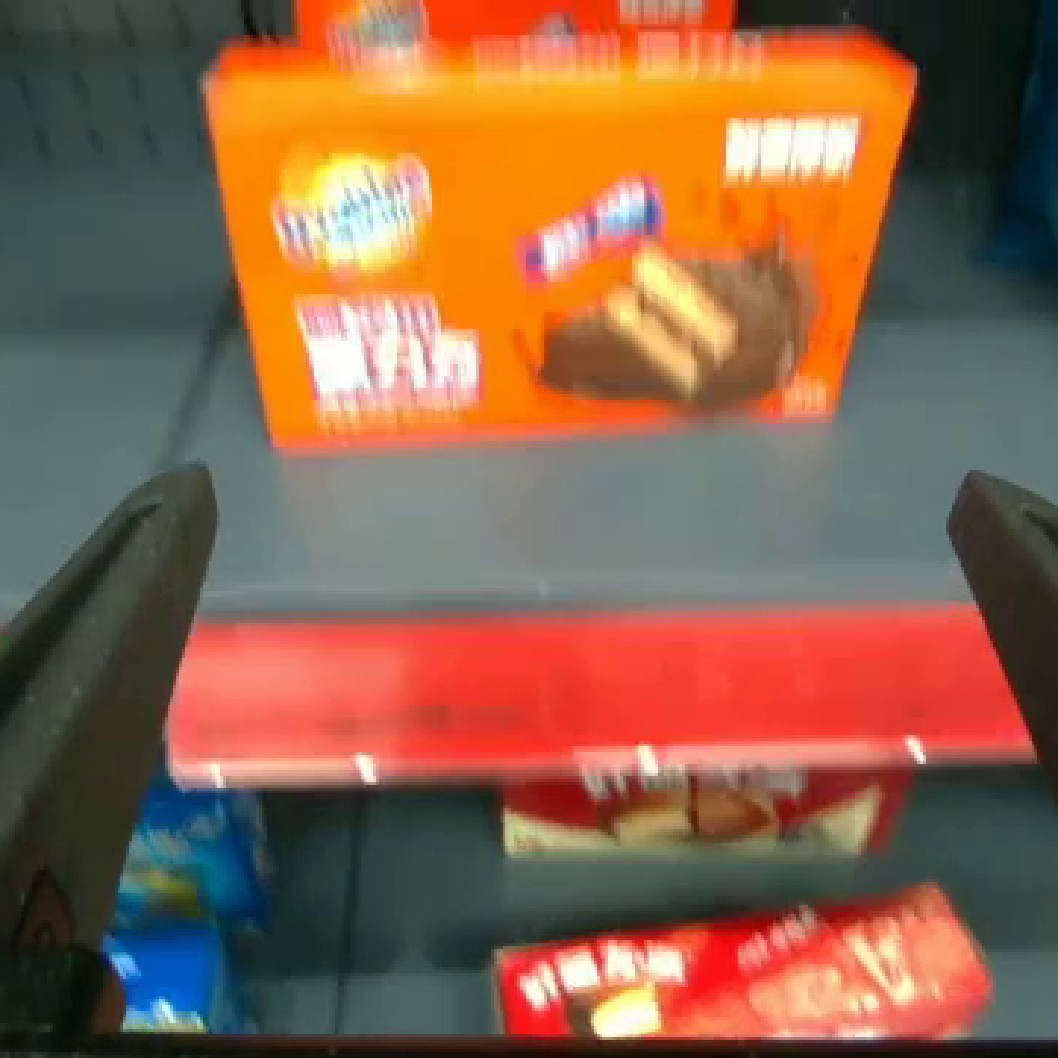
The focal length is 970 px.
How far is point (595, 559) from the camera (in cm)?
27.8
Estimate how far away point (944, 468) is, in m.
0.312
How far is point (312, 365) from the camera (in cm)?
32.4
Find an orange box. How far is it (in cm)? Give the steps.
Location: (556, 221)
Edge pixels: (235, 248), (881, 226)
Size in pixels = sqrt((881 - 235)**2 + (248 - 226)**2) = 646 px
True size ~ 21.4 cm
Distance from the camera = focal length * true size / size in pixels = 970 * 21.4 / 646 = 32.1 cm
